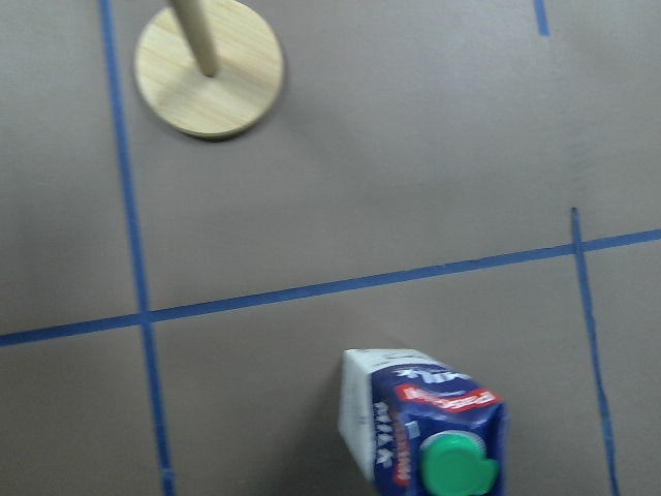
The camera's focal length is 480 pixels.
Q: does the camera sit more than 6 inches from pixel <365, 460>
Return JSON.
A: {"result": true}
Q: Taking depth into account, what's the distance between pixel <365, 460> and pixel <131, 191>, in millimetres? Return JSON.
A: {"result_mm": 284}
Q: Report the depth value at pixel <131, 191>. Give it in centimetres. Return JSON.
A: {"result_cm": 40.8}
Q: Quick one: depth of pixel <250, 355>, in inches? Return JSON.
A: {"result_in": 16.2}
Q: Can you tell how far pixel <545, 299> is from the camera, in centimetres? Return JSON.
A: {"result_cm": 43.8}
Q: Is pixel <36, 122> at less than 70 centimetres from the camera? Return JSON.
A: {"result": true}
